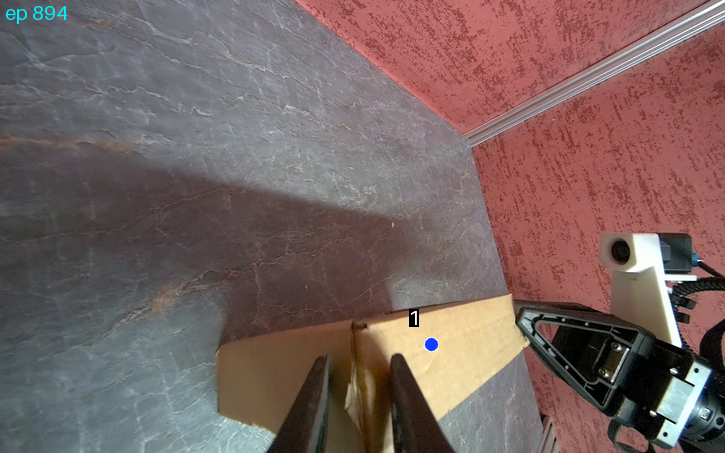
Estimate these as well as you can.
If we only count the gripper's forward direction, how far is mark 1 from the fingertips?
The approach depth from the fingertips to mark 1 is about 24 mm.
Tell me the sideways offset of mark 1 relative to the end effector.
Compared with the fingertips, mark 1 sits off to the side by 36 mm to the right.
